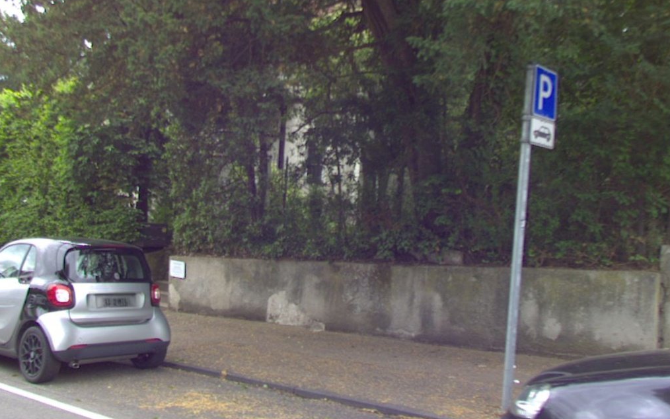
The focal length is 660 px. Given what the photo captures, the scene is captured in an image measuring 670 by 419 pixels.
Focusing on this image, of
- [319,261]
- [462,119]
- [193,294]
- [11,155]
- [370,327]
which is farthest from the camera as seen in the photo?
[11,155]

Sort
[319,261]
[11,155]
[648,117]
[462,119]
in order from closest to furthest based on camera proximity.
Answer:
1. [648,117]
2. [462,119]
3. [319,261]
4. [11,155]

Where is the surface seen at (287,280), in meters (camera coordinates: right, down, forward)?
(-0.77, 1.12, 10.57)

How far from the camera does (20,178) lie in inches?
585

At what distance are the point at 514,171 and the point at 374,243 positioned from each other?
259 centimetres

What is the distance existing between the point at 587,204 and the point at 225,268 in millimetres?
6091

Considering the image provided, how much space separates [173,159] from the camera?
47.0 feet

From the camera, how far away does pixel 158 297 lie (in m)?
7.64

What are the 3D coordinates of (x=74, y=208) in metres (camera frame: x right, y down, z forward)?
(-5.69, -0.02, 13.96)

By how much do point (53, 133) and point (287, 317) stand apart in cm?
705

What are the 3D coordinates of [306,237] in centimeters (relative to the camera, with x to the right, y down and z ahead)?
(-49, 46, 1112)

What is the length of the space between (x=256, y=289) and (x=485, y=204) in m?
4.22

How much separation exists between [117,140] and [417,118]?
6864 mm

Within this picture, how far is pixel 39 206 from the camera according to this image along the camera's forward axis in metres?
14.4

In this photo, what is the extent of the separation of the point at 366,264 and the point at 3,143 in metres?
10.3

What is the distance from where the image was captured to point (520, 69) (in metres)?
6.24

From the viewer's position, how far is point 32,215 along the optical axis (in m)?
14.6

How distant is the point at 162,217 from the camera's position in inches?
609

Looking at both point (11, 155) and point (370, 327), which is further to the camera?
point (11, 155)

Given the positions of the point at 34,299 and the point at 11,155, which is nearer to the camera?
the point at 34,299

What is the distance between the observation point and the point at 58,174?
13958mm

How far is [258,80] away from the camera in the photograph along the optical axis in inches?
270

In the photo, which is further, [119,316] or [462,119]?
[462,119]
